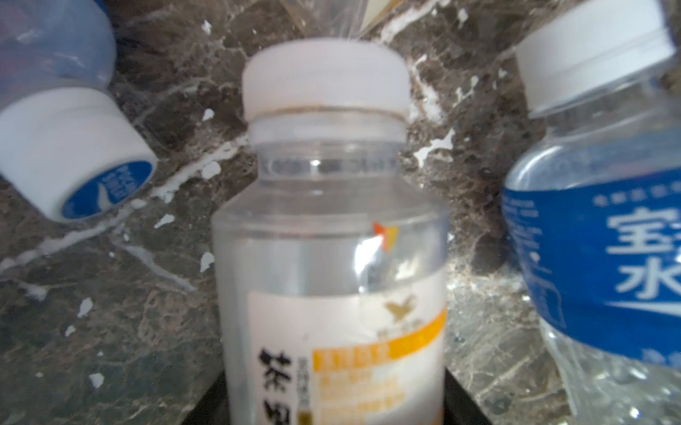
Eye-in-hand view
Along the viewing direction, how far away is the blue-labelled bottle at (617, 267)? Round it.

The blue-labelled bottle at (617, 267) is at a depth of 3 inches.

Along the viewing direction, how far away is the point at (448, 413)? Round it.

The point at (448, 413) is at a depth of 3 inches.

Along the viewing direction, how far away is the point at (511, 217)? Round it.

The point at (511, 217) is at a depth of 4 inches.

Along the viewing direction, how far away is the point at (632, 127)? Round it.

The point at (632, 127) is at a depth of 3 inches.

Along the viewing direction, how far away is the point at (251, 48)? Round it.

The point at (251, 48) is at a depth of 4 inches.

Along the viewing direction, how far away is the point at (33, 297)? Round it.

The point at (33, 297) is at a depth of 4 inches.

